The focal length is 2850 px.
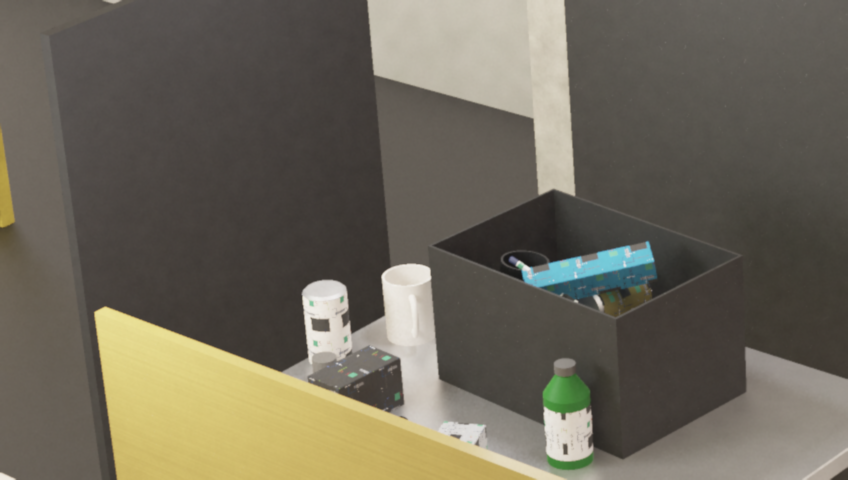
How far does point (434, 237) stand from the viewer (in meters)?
6.856

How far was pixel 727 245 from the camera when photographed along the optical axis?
4570 millimetres

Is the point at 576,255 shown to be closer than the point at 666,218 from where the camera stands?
Yes

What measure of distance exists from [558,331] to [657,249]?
0.857 ft

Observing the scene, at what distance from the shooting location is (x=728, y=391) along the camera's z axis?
13.491ft

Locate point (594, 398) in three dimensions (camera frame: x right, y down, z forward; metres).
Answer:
(0.239, 0.222, 3.989)

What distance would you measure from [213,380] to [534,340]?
0.480 metres

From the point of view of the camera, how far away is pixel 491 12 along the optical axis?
7.455 m

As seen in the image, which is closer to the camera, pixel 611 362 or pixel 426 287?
pixel 611 362

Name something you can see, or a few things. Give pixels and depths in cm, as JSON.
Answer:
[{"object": "box", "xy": [596, 272], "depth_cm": 407.8}, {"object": "bottle", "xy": [568, 419], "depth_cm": 393.8}]

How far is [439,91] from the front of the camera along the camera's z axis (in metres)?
7.702

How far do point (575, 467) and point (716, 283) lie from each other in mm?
331

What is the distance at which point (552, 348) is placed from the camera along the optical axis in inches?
158.32

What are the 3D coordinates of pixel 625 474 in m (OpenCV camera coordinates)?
(0.279, 0.325, 3.950)

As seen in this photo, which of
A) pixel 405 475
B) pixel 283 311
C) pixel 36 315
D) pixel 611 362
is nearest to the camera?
pixel 405 475

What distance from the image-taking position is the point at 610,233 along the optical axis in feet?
13.919

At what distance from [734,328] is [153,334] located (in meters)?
0.833

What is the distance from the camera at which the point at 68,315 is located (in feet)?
21.698
